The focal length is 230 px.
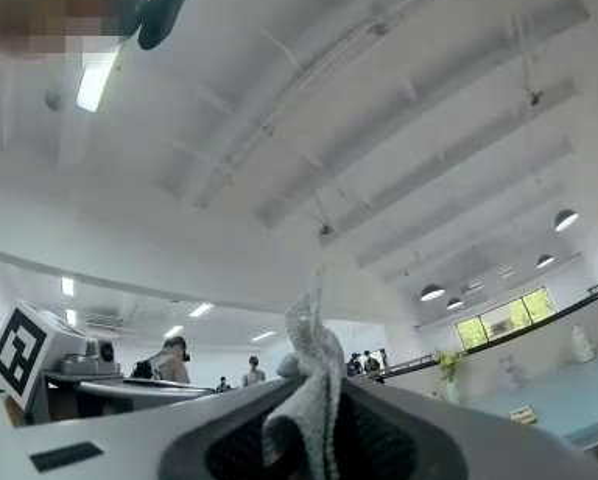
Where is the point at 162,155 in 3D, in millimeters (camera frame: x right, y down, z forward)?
(-1538, -964, 2440)

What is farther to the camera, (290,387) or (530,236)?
(530,236)

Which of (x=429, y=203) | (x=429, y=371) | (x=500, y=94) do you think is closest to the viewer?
(x=429, y=371)

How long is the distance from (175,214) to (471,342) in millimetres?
6951

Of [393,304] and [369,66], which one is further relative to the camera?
[393,304]

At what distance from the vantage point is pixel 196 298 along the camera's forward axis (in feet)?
8.57

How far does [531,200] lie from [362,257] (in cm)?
436.1

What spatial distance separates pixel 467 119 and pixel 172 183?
4153mm

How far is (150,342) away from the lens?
17.079 feet

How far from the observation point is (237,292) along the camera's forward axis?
9.692 ft

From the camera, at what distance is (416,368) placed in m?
1.19

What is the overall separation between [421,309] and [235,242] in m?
5.49

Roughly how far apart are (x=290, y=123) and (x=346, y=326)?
486.5cm

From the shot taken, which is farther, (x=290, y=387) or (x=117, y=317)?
(x=117, y=317)

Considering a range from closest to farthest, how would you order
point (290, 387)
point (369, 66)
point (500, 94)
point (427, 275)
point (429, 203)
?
point (290, 387) → point (369, 66) → point (500, 94) → point (429, 203) → point (427, 275)

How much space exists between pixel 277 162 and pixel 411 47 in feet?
6.68

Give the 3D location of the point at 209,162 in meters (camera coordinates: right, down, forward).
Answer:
(-0.982, -0.845, 2.480)

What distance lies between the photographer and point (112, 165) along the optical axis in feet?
7.62

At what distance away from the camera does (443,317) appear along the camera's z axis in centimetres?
568.7

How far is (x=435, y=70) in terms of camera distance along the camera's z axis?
85.23 inches

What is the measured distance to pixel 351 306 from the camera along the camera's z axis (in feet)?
14.71

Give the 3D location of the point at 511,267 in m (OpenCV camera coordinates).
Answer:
(5.579, 0.630, 4.753)

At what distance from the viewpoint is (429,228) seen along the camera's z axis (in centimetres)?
460.3
